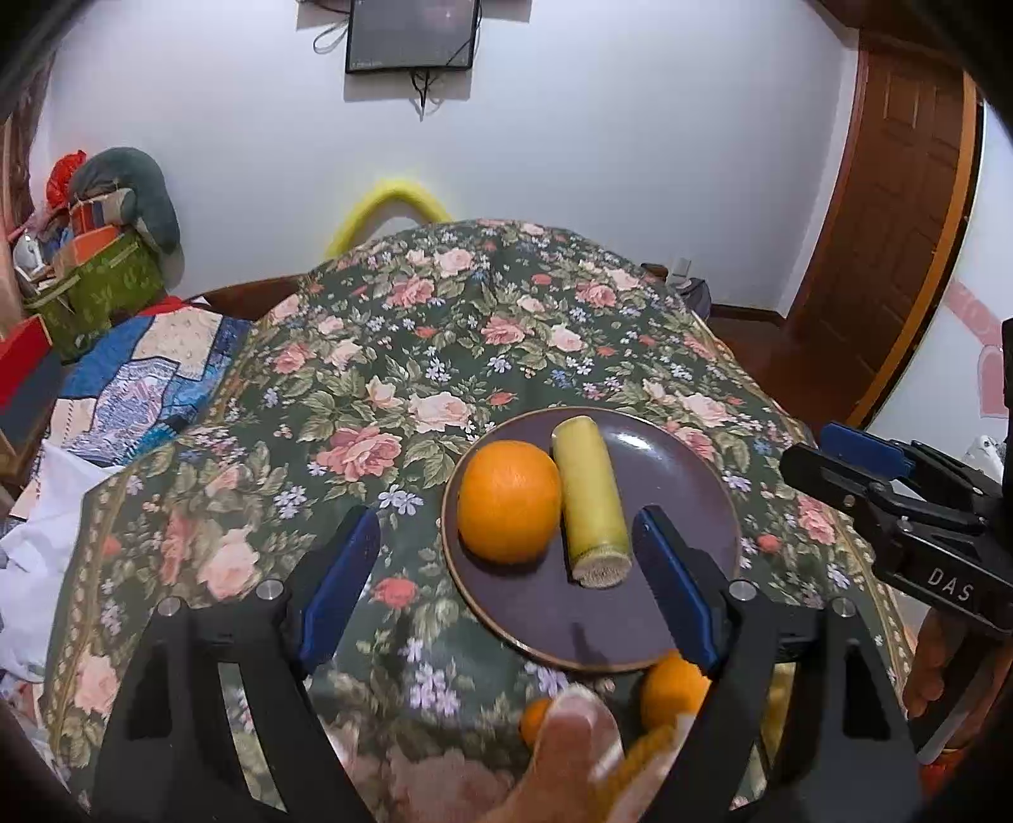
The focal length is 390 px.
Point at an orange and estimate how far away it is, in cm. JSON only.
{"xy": [511, 490], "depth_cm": 19.2}
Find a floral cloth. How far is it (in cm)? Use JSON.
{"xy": [416, 341], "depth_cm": 38.7}
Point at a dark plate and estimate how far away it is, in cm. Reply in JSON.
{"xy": [564, 624], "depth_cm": 18.6}
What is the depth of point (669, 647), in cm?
16.7
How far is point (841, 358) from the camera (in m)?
1.489
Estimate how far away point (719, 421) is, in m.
0.340
